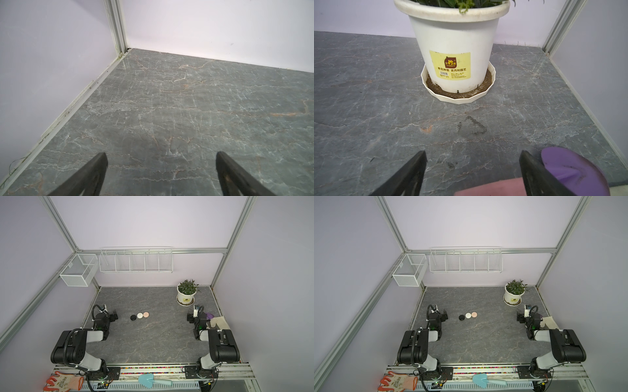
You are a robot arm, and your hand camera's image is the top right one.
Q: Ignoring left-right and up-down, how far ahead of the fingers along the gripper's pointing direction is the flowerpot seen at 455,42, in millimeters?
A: 92 mm
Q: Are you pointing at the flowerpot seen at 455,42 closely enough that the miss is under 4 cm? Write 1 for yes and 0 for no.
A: 0
